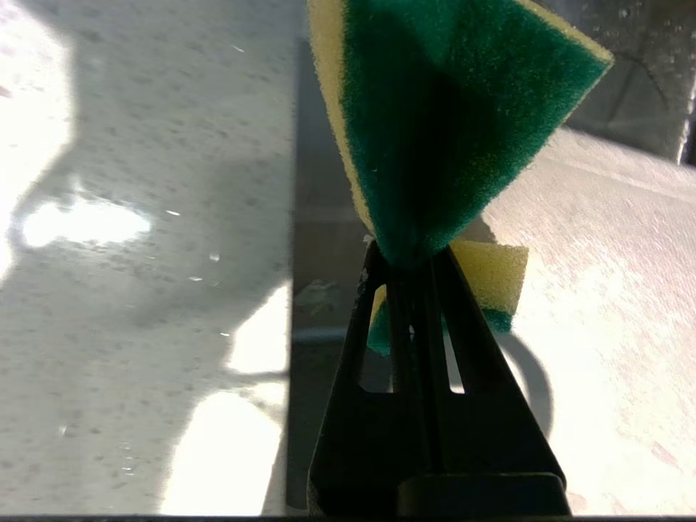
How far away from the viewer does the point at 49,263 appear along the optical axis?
0.194m

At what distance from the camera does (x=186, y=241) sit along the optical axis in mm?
207

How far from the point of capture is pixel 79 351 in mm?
204

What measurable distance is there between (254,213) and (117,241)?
57 mm

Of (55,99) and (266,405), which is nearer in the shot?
(55,99)

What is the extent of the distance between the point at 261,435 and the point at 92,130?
0.156 m

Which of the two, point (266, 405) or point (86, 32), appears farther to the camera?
point (266, 405)

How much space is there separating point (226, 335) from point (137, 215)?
6.5 cm

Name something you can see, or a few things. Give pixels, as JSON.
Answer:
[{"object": "green-and-yellow sponge", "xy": [438, 123]}, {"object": "board", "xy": [663, 325]}]

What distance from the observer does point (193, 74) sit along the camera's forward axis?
0.195m

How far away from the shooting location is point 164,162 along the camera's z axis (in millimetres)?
198

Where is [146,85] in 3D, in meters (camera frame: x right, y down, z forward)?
(-0.080, -0.070, 0.191)

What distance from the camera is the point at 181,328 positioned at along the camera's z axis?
0.701 ft

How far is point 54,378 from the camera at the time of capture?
0.666ft

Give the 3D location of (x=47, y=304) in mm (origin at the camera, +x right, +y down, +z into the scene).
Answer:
(-123, 18, 197)

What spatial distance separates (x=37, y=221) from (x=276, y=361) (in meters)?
0.116

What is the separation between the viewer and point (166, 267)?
0.678 feet
